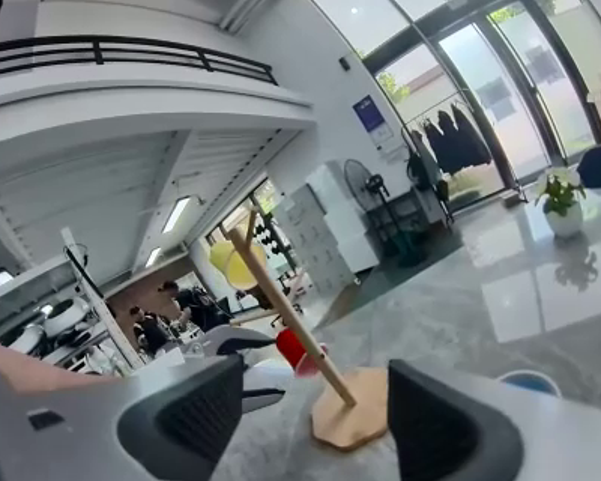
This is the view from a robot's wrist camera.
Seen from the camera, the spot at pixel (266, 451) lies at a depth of 0.3 meters.
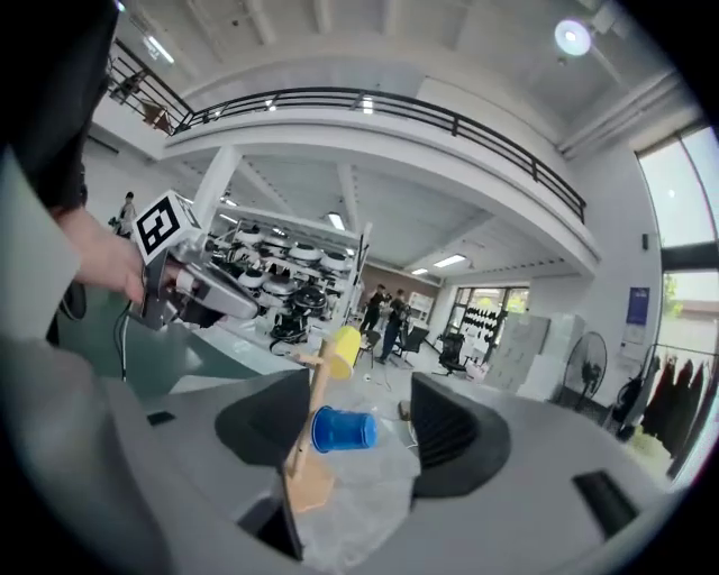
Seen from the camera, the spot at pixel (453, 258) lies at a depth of 3.1 meters.
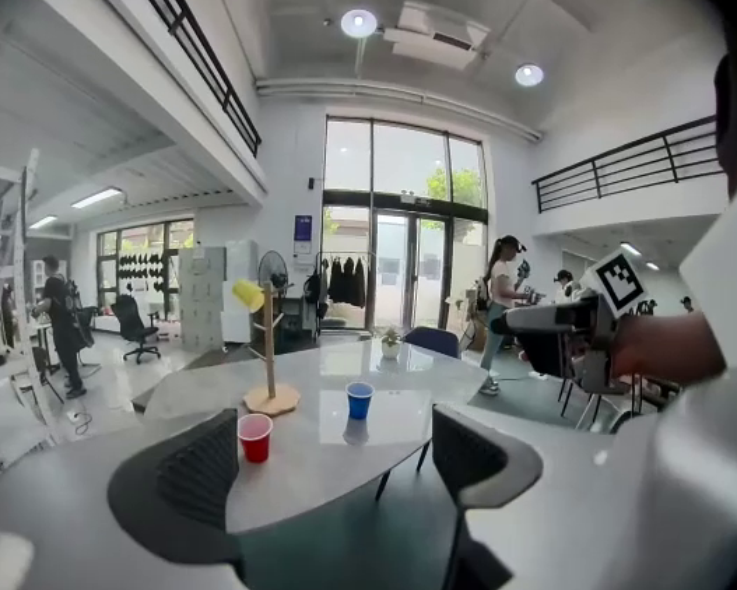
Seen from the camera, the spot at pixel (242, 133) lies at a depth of 2.6 meters.
